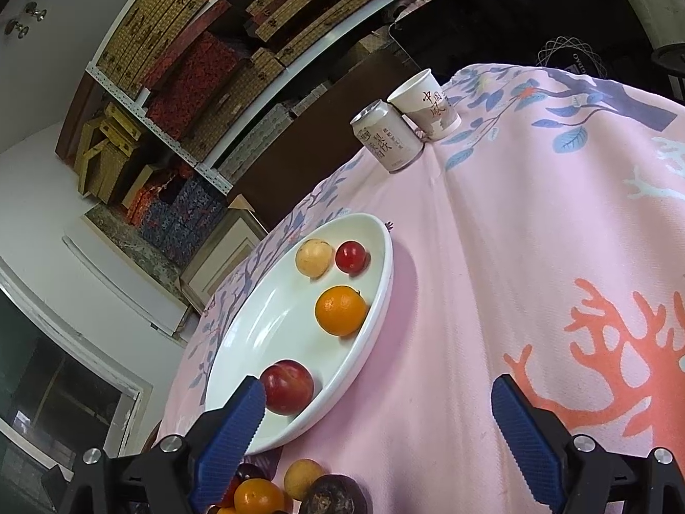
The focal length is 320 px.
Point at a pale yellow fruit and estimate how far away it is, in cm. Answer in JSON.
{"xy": [316, 255], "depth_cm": 32.7}
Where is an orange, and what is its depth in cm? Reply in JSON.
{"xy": [341, 310], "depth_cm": 21.7}
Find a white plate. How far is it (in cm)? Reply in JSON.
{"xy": [273, 326], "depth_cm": 35.1}
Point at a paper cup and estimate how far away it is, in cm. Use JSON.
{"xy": [421, 100], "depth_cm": 33.3}
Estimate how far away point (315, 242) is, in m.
0.330
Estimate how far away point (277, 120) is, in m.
1.057
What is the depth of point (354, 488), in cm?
14.6
